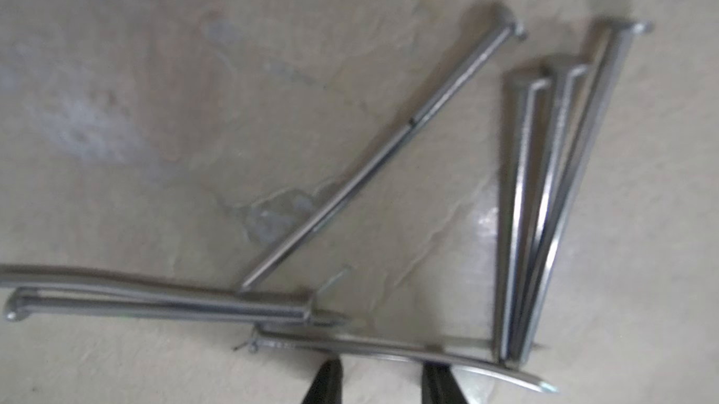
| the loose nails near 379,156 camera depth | 2.4 in |
